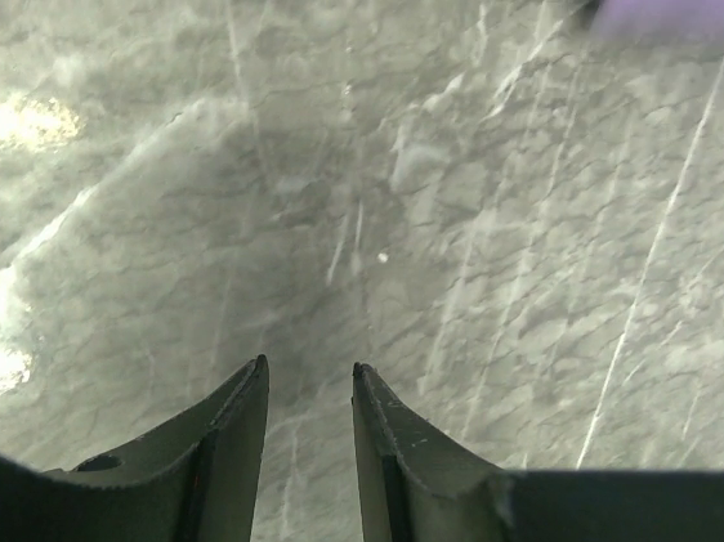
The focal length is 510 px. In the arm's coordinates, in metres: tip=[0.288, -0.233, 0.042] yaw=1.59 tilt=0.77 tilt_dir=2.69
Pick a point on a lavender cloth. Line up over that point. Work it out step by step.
Lavender cloth: at (707, 22)
Where the gripper would land: (278, 345)
Offset right in the picture: about 0.189 m
Offset up in the picture: about 0.124 m
Picture right, in the arm's axes = (cos(yaw), sin(yaw)) = (cos(1.59), sin(1.59)) = (-0.019, 1.000)
Picture up, in the arm's axes = (-sin(yaw), cos(yaw)) = (-1.000, -0.019)
Move = offset right * picture right + offset up * picture up = 0.189 * (-0.019, 1.000) + 0.124 * (-1.000, -0.019) = (-0.128, 0.187) m
Goal = tip + move = (0.288, -0.233) + (-0.128, 0.187) = (0.160, -0.046) m
Distance to move = sqrt((-0.128)^2 + 0.187^2) = 0.227 m
Lined up before the move (within 0.02 m)? 0.227 >= 0.02, so no
